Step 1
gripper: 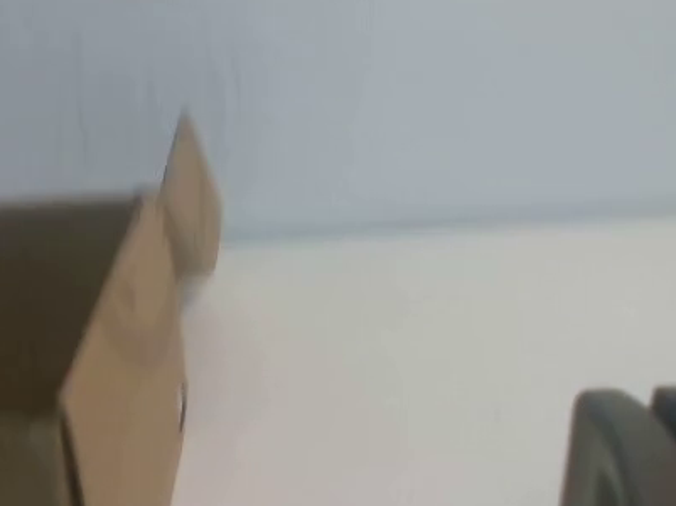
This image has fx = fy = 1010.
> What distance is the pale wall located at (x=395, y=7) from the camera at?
about 27.6 inches
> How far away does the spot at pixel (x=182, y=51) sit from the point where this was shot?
about 27.6 inches
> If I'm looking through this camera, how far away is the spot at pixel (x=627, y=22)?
about 28.2 inches
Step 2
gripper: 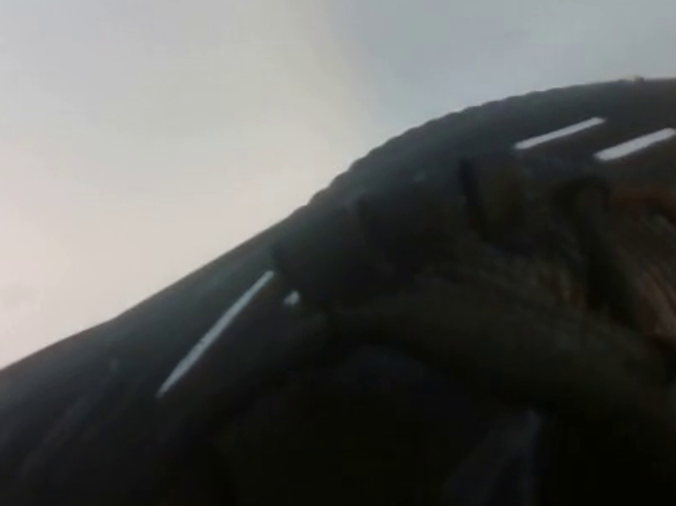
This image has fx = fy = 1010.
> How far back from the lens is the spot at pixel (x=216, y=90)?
about 16.3 inches
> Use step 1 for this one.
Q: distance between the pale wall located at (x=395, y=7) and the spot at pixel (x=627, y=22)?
about 6.2 inches
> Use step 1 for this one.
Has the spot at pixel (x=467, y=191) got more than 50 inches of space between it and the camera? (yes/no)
no
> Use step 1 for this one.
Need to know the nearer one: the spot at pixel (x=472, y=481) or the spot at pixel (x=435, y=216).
the spot at pixel (x=472, y=481)
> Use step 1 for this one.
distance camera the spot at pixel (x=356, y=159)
about 29.2 inches
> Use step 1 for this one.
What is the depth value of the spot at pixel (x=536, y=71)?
about 28.6 inches
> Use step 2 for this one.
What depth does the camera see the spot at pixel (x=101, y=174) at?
about 15.7 inches
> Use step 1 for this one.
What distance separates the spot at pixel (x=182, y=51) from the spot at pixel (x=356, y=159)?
about 5.8 inches
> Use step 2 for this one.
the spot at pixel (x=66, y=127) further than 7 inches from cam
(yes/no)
yes
